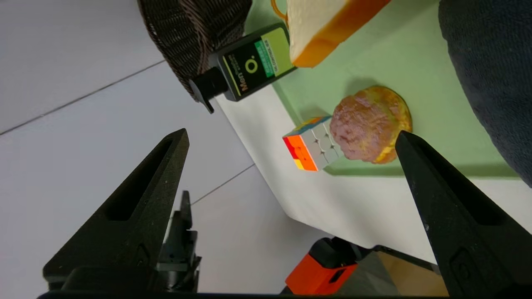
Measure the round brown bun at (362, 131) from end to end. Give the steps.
Physical span ≈ 7.0 cm
Edges: (337, 143), (408, 111)
Span in the image = √((408 − 337)² + (143 − 111)²) = 78 px
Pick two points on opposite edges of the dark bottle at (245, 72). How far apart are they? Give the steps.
Physical span ≈ 6.0 cm
Edges: (231, 44), (255, 91)
Span in the image = √((255 − 231)² + (91 − 44)²) = 53 px
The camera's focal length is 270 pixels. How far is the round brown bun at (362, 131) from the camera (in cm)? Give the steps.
Depth = focal length × physical span ÷ span in the image = 270 × 7.0 ÷ 78 = 24.2 cm
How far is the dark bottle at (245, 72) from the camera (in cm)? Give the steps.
Depth = focal length × physical span ÷ span in the image = 270 × 6.0 ÷ 53 = 30.6 cm
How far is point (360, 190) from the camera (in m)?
0.400
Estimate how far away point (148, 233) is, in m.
0.079
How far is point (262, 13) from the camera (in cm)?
36.8
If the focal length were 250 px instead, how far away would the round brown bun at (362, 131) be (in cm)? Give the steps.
Depth = focal length × physical span ÷ span in the image = 250 × 7.0 ÷ 78 = 22.4 cm
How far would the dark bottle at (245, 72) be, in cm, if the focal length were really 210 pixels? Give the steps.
Depth = focal length × physical span ÷ span in the image = 210 × 6.0 ÷ 53 = 23.8 cm
